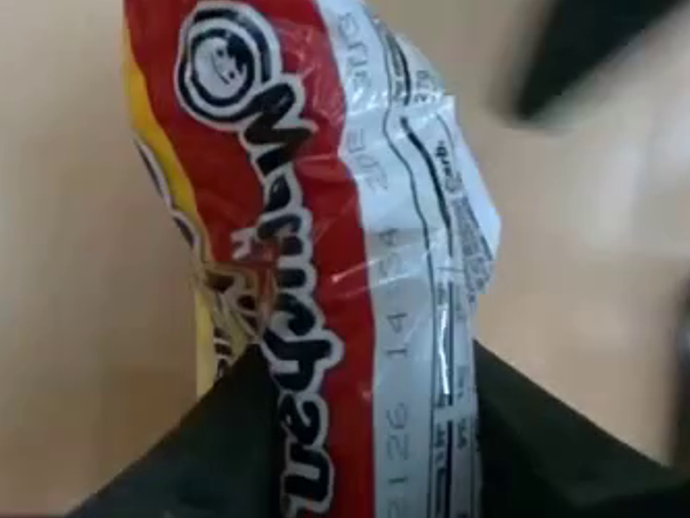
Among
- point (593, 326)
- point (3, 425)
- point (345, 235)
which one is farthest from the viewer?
point (593, 326)

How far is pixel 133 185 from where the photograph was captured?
135mm

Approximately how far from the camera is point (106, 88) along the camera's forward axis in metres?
0.133

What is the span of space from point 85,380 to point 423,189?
0.083 m

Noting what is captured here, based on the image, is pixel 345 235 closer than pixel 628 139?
Yes

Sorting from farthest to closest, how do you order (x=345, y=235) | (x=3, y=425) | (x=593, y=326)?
(x=593, y=326)
(x=3, y=425)
(x=345, y=235)

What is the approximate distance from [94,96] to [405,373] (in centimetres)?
9.2

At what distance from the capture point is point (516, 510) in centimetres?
6.8

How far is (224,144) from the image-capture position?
7.9cm

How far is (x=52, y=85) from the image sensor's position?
12.7 cm

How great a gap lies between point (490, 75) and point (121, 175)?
114 mm

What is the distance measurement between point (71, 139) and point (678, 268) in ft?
0.703

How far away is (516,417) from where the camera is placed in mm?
79

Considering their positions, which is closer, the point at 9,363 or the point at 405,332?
the point at 405,332

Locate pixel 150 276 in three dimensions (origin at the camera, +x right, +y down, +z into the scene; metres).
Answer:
(-0.040, 0.004, 0.136)

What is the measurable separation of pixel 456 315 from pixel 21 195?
8.7 centimetres

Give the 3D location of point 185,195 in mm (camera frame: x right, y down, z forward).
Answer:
(-20, -8, 84)

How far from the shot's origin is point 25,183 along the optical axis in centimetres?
12.3

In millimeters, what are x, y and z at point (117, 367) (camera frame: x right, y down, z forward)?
(-46, 22, 131)

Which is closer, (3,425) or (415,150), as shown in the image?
(415,150)

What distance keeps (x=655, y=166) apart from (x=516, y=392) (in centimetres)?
19.0

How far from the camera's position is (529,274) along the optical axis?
0.674ft

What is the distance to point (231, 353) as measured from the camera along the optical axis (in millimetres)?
96
